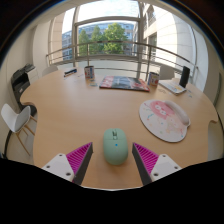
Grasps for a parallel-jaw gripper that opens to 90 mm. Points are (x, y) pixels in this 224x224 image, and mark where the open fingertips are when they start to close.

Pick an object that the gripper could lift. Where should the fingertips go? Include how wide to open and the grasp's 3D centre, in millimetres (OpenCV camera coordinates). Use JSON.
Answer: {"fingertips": [[99, 147], [130, 146]], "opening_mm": 77, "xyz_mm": [8, 89, 204]}

